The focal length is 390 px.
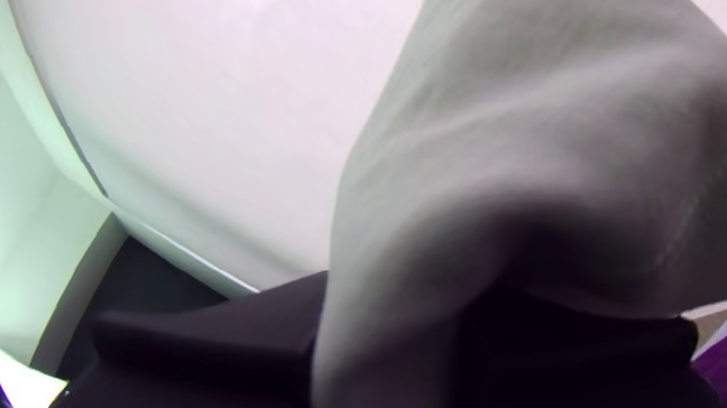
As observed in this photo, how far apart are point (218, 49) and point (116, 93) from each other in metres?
0.335

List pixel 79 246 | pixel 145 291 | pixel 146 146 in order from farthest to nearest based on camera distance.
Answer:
pixel 145 291 > pixel 79 246 > pixel 146 146

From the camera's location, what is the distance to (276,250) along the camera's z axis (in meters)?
0.887

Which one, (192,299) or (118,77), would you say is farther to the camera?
(192,299)

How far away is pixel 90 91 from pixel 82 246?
1216mm

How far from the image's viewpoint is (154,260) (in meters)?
1.779

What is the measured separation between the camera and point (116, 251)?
1.702 meters

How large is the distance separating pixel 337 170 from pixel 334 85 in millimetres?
149

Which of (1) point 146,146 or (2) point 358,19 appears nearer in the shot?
(2) point 358,19

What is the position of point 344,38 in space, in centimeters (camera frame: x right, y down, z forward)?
(-1.8, -14.3, 31.4)

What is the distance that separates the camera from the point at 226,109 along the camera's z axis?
0.470 meters

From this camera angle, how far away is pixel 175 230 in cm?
118.9

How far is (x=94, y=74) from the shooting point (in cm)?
53.5

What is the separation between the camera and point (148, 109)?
0.557 meters

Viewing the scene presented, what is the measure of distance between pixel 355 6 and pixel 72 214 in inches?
72.76

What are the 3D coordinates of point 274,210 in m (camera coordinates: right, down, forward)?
(-0.161, 0.013, 0.685)

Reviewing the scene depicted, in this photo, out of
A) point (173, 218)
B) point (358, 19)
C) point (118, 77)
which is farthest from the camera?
point (173, 218)

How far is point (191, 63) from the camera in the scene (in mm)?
414

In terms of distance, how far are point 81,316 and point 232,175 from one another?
168.9 cm

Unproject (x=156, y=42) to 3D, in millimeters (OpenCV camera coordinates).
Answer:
(-264, -194, 400)

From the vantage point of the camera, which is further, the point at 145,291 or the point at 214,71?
the point at 145,291

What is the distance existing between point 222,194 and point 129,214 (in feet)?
3.059

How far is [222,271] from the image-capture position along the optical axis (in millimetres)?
1393
